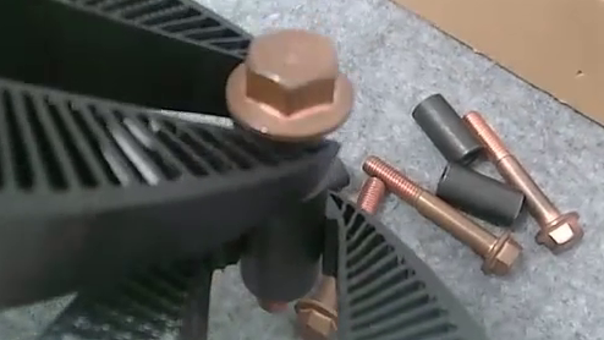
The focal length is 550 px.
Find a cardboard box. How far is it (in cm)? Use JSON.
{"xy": [574, 23], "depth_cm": 25.2}
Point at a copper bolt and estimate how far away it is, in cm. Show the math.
Pixel: (500, 252)
Edge pixels: (396, 169), (512, 265)
Size in the image = √((512 - 396)² + (265 - 169)²) = 151 px
Real size ≈ 6.2 cm
Depth = focal length · real size / size in the image = 550 · 6.2 / 151 = 22.6 cm
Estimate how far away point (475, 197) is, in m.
0.237
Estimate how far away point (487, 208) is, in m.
0.237
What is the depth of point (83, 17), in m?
0.090
